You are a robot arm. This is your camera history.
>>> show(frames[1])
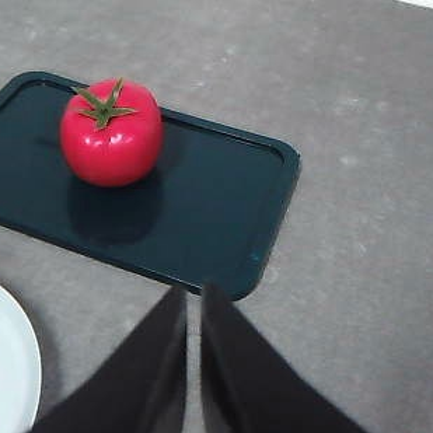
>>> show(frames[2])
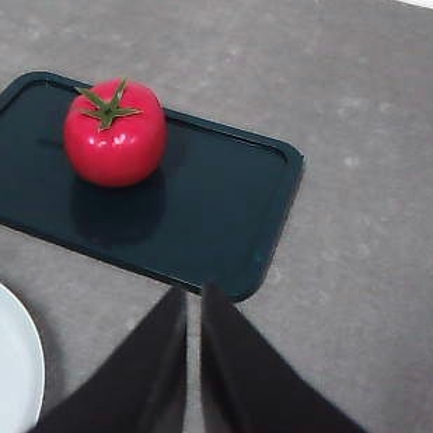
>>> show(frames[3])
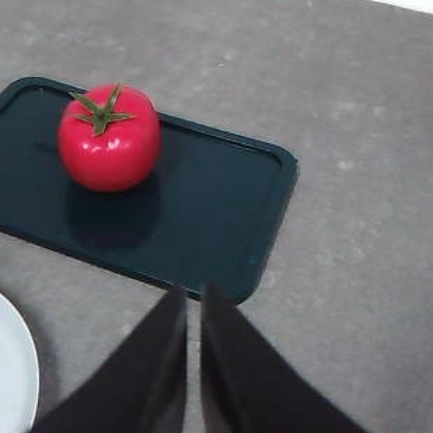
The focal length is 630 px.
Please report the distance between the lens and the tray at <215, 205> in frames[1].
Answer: approx. 485 millimeters
